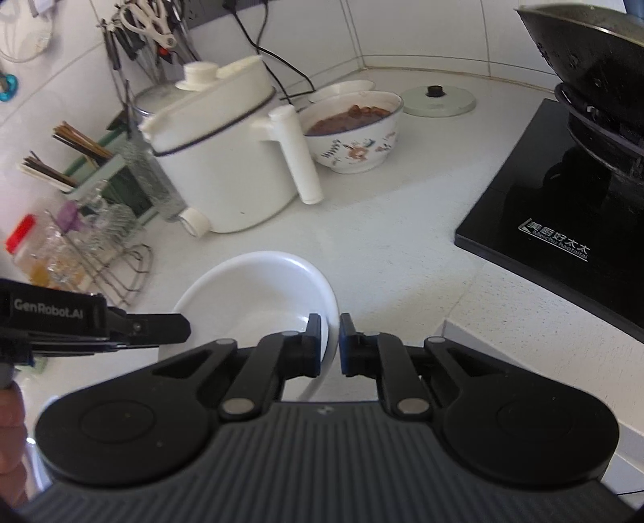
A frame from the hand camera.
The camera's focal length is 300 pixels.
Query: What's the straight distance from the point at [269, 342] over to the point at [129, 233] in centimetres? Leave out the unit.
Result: 37.5
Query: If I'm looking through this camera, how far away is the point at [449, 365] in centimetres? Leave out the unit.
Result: 7.3
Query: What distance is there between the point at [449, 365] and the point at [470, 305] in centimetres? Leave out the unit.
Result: 16.0
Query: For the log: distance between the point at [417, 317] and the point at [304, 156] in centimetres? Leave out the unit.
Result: 18.4
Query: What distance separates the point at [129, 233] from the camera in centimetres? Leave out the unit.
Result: 35.6
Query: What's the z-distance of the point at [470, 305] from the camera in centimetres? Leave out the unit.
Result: 21.1
